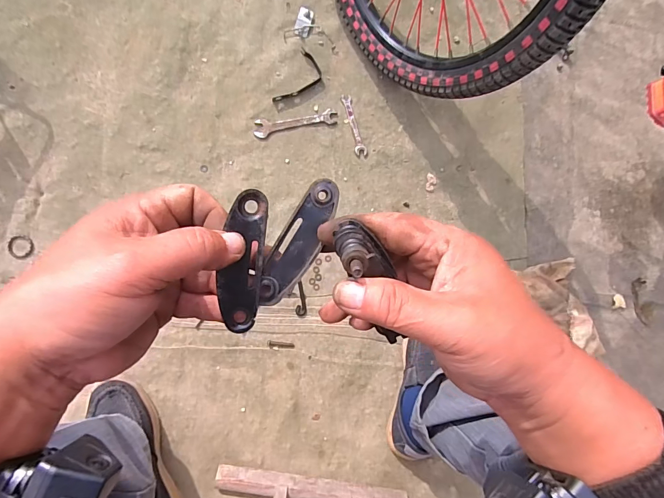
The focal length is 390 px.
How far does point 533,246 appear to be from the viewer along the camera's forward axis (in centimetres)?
75.1

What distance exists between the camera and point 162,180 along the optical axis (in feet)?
2.13

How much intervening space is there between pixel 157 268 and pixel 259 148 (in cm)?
53.9

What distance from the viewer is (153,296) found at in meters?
0.19

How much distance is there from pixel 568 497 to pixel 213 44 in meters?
0.76

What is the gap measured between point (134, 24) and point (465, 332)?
0.75 m

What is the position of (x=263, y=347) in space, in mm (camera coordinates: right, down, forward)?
(-118, 170, 664)

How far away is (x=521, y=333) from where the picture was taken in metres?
0.18

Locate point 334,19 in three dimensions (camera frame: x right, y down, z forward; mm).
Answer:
(5, -422, 710)

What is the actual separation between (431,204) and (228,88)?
0.43 m

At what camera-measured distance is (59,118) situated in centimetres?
62.5

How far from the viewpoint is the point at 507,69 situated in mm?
514

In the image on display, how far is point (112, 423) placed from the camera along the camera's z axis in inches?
20.35

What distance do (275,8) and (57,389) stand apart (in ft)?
2.33

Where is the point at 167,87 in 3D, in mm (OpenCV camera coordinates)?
(-281, -276, 659)

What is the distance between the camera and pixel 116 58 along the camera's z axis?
2.117ft

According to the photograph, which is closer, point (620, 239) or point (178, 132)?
point (178, 132)

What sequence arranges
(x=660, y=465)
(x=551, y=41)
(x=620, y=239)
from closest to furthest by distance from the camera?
(x=660, y=465) → (x=551, y=41) → (x=620, y=239)

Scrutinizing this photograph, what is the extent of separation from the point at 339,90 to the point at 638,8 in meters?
0.69

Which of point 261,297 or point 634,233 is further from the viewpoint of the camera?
point 634,233

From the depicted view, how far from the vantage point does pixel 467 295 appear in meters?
0.19

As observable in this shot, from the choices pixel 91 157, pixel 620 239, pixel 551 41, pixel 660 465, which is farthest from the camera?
pixel 620 239

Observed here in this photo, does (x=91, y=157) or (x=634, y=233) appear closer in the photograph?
(x=91, y=157)
